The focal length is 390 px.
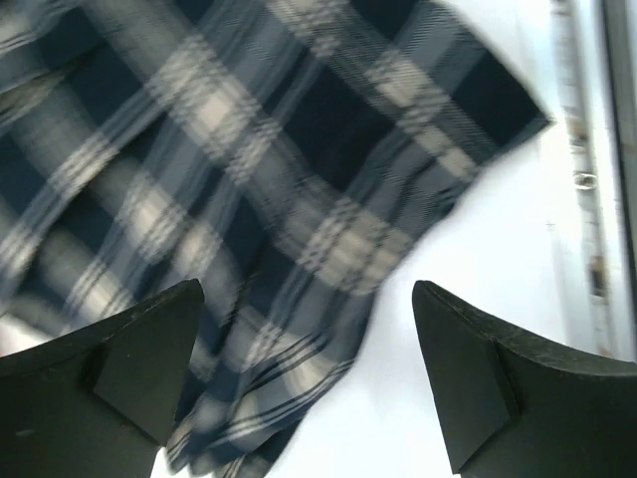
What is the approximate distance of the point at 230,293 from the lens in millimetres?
244

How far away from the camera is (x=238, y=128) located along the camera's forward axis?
0.224 m

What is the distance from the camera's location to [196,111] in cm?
22.9

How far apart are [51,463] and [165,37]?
0.227m

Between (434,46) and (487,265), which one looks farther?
(487,265)

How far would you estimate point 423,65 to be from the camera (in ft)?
0.549

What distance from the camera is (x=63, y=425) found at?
2.76 inches

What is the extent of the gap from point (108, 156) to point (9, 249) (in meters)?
0.100

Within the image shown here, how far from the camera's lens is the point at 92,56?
23.2 centimetres

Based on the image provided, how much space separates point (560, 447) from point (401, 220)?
0.139 meters

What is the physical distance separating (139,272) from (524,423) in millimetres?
257

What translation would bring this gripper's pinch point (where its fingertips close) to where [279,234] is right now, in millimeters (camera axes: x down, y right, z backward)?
(-21, -16, -52)

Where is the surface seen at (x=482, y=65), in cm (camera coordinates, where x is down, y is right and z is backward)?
(-7.5, 6.8, -16.2)

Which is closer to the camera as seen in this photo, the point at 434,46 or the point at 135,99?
the point at 434,46

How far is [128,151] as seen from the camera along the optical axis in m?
0.242

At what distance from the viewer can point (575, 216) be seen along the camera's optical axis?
0.682 feet

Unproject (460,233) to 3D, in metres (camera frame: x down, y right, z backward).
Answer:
(-0.007, 0.081, -0.228)

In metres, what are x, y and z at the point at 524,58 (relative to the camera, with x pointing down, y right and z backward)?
(-0.094, 0.103, -0.195)

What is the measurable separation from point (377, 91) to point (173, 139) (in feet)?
0.425

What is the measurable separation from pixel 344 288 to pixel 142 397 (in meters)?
0.115

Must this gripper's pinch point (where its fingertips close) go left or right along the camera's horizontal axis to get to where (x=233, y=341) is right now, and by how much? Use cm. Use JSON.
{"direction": "left", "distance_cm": 4.4}

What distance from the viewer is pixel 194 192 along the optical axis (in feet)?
0.799

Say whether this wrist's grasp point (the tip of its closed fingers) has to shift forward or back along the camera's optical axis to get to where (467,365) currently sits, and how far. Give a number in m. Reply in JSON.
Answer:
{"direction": "back", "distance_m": 0.055}

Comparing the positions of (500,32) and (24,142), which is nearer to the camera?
(500,32)

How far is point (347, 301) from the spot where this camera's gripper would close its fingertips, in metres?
0.058
